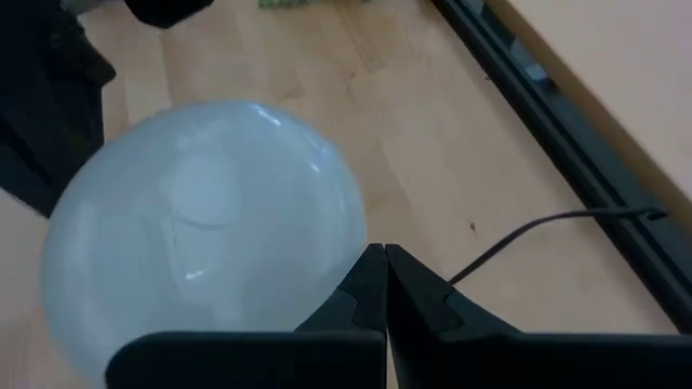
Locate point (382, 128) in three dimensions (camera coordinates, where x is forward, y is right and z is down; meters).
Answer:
(0.330, 0.030, -0.064)

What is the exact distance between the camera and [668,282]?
0.793ft

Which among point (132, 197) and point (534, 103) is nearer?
point (132, 197)

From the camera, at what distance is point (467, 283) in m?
0.263

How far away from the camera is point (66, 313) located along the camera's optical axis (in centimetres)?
10.5

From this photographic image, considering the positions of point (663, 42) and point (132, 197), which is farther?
point (663, 42)

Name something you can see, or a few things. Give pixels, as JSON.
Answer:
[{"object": "black cord", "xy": [518, 233]}]

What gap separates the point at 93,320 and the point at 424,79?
0.330m

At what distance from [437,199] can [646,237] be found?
0.152 m

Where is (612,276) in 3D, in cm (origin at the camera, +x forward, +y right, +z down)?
(25.9, 19.4, 5.9)

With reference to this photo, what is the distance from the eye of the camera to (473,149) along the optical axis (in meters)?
0.314

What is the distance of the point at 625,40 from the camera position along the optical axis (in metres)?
0.356

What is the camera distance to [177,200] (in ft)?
0.372

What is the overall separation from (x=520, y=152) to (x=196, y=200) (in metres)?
0.282

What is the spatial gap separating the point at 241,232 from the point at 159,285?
0.029 metres

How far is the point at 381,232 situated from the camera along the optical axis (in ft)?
0.935

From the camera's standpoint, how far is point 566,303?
0.253 m

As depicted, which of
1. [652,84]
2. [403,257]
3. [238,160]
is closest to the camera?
[403,257]
